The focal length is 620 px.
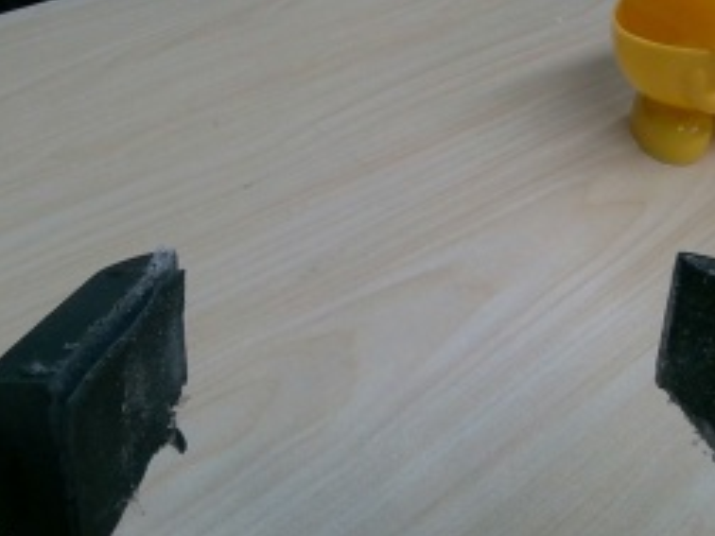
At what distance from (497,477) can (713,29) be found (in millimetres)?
175

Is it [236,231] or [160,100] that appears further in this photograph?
[160,100]

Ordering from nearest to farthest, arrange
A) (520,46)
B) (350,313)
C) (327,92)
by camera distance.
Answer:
(350,313), (327,92), (520,46)

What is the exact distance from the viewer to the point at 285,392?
20.3 cm

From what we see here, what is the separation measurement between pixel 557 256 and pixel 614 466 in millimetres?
83

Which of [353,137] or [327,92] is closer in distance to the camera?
[353,137]

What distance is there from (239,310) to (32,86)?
0.20 meters

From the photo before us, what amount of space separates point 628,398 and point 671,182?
112mm

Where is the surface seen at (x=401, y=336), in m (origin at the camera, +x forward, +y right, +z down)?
(0.215, 0.015, 0.024)

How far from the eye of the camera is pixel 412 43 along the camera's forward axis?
0.34 m

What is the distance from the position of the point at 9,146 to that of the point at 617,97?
300 millimetres

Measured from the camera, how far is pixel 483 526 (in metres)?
0.17

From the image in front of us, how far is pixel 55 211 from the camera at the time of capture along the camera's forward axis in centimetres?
26.5

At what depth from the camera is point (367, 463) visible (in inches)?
7.32

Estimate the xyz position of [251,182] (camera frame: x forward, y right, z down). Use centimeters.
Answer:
(27.1, -4.7, -3.8)

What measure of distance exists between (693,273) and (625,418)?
0.12m

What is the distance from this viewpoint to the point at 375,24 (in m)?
0.36

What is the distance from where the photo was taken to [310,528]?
0.571ft

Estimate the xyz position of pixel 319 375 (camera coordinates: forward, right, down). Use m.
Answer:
(0.206, -0.013, 0.036)

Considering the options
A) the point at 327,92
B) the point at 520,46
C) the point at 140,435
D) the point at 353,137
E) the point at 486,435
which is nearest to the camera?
the point at 140,435

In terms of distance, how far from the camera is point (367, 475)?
0.602 feet

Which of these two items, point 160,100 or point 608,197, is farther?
point 160,100

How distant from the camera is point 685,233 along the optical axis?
0.788 feet
